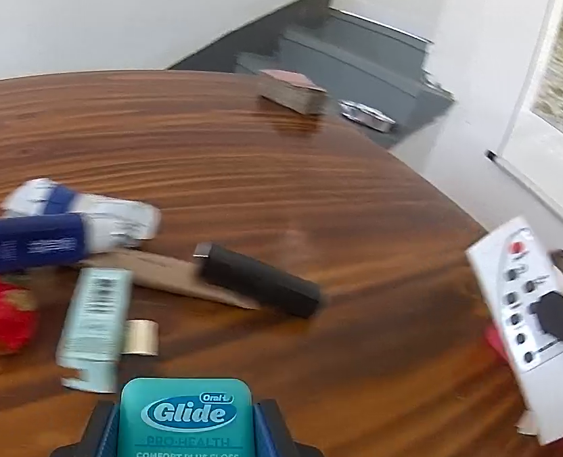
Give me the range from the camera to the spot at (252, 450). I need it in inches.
4.0 in
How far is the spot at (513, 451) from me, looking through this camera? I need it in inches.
8.5 in
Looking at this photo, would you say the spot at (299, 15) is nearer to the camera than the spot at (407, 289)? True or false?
false
